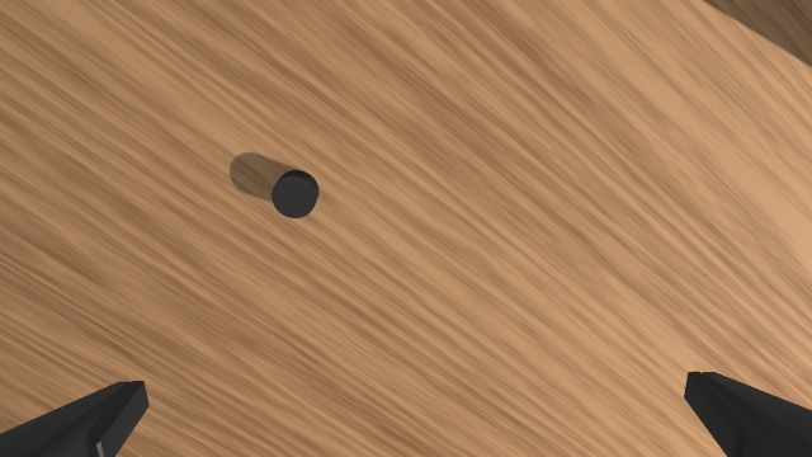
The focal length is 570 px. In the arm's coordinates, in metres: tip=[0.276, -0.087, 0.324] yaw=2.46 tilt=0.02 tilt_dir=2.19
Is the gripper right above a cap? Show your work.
Cap: at (294, 193)
Spot straight below the gripper: (400, 134)
Error right in the image ≈ -0.067 m
Error up in the image ≈ -0.031 m
Image right, in the arm's axes = (cos(yaw), sin(yaw)) = (cos(2.46), sin(2.46)) = (-0.777, 0.630)
Image up, in the arm's axes = (-sin(yaw), cos(yaw)) = (-0.630, -0.777)
Move = error right × image right + error up × image up = -0.067 × (-0.777, 0.630) + (-0.031) × (-0.630, -0.777) = (0.072, -0.018) m
New position = tip + move = (0.276, -0.087) + (0.072, -0.018) = (0.348, -0.105) m
Distance to move = √(0.072² + (-0.018)²) = 0.074 m
Lined up (within 0.02 m)? 0.074 ≥ 0.02, so no
